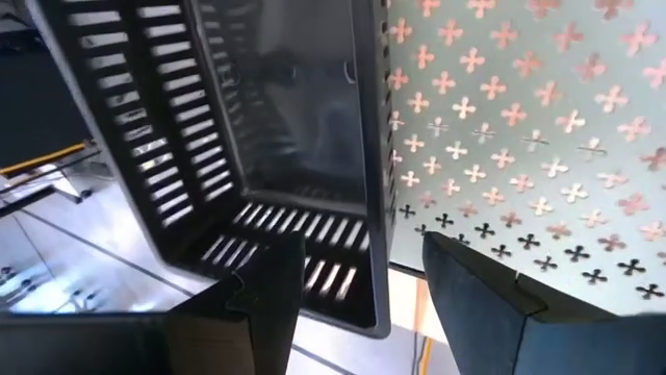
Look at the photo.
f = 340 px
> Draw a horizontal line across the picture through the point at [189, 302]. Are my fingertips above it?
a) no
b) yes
b) yes
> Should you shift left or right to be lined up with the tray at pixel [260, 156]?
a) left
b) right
a) left
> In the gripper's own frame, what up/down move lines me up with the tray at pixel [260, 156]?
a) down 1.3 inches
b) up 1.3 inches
a) down 1.3 inches
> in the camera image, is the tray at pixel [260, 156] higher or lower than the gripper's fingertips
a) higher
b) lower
a) higher
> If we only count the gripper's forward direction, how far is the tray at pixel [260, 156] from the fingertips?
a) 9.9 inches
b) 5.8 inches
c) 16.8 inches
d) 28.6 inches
a) 9.9 inches
